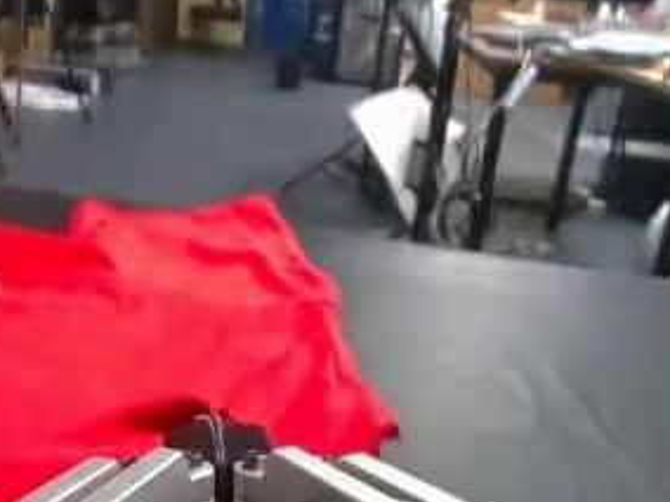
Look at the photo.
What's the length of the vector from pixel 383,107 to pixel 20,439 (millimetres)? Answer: approx 3012mm
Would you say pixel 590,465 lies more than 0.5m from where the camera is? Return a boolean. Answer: false
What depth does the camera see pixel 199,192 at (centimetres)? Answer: About 322.6cm.
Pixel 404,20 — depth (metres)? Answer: 3.614m.
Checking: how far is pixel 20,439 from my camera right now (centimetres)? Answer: I'd estimate 27.0cm.
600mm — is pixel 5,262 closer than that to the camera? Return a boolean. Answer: true
